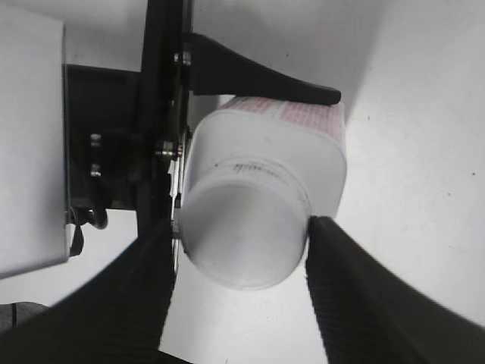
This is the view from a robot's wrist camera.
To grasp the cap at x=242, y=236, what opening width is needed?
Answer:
3.7 centimeters
